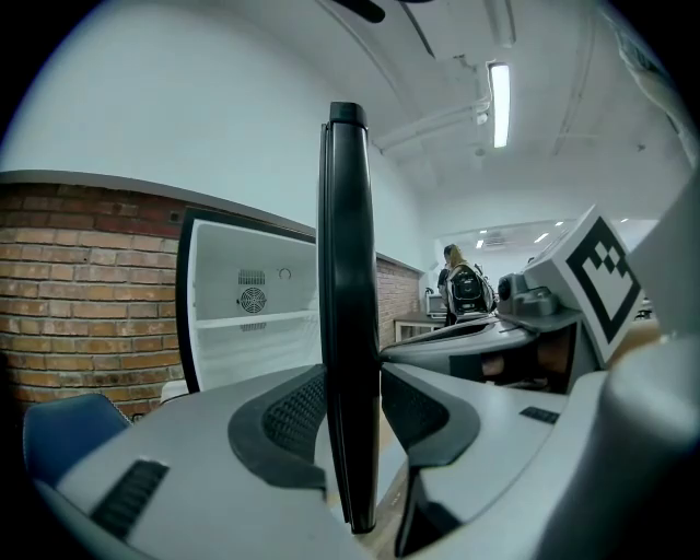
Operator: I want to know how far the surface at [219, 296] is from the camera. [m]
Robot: 0.40 m
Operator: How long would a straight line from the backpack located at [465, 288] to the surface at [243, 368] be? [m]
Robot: 1.48 m
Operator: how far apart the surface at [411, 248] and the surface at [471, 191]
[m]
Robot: 1.65 m
